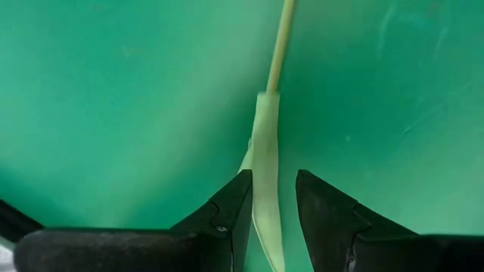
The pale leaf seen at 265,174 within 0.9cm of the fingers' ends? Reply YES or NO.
NO
